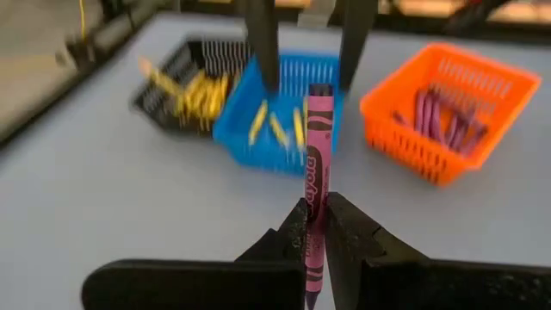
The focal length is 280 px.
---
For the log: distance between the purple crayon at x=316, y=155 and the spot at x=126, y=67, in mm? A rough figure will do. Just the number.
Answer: 449
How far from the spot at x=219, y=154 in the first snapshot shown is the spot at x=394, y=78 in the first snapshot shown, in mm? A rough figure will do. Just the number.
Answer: 206
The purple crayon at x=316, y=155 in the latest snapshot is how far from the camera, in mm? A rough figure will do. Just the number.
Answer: 95
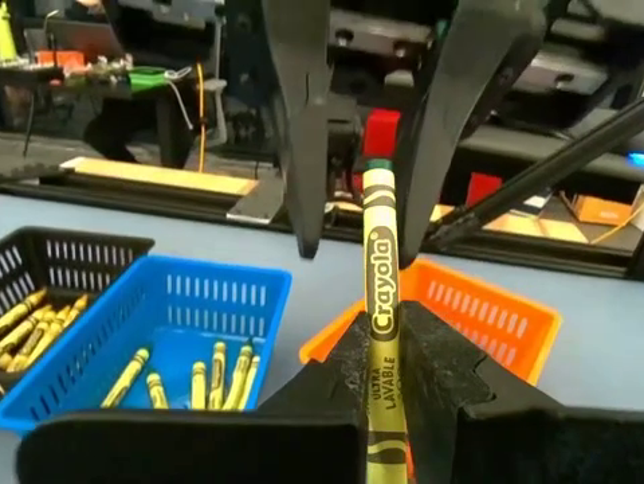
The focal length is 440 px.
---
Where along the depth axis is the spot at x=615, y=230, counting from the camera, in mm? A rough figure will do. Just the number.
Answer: 2385
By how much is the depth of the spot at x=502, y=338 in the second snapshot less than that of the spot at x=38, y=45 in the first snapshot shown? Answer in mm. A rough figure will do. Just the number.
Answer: 1953
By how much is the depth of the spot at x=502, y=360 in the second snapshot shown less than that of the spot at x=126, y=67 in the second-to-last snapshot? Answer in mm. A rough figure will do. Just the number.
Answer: 119
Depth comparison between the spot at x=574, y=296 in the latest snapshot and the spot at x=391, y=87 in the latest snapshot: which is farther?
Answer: spot at x=574, y=296 in the latest snapshot
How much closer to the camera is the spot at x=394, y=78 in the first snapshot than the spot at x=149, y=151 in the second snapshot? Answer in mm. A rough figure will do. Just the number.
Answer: 2115
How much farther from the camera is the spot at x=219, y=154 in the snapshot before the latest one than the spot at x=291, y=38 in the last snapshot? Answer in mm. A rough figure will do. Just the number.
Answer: 196
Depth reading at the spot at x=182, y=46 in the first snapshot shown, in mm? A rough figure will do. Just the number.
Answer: 375
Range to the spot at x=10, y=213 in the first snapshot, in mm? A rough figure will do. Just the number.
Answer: 286
